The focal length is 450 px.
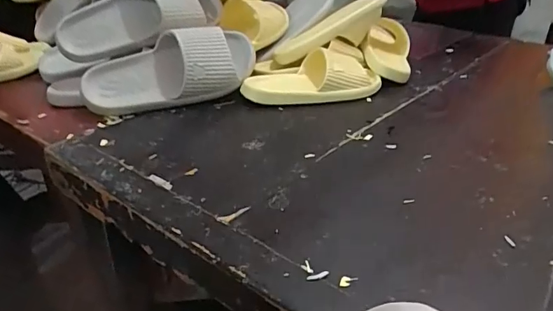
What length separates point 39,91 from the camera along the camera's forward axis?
81.9 centimetres

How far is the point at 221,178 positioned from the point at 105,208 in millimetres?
136

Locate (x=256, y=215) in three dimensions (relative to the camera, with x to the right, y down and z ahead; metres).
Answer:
(-0.020, 0.061, 0.464)

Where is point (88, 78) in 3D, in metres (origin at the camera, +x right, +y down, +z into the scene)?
(-0.291, -0.119, 0.713)

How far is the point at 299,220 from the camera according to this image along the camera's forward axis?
0.459 m

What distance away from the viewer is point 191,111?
711 millimetres

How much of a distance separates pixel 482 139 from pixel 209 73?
0.416m

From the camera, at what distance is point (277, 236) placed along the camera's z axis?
17.12 inches

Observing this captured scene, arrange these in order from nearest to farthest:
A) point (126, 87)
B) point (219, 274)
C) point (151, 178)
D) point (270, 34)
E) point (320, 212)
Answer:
point (219, 274) → point (320, 212) → point (151, 178) → point (126, 87) → point (270, 34)

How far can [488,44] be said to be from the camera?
3.368 feet

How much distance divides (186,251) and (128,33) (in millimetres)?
487

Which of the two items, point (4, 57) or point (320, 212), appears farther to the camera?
point (4, 57)

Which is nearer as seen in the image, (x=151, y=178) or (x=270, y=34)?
(x=151, y=178)

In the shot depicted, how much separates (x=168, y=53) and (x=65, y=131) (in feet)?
0.629

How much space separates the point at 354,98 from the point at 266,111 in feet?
0.540

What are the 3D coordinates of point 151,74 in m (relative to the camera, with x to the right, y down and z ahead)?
(-0.195, -0.127, 0.715)

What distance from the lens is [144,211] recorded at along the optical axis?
47.8 cm

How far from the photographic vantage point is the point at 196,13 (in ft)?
2.619

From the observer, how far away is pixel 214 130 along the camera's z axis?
2.067 ft

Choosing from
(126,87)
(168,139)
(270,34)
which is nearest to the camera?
(168,139)

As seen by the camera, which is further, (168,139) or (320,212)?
(168,139)

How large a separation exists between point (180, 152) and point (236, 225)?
17.7 cm

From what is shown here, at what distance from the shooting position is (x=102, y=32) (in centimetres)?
77.5
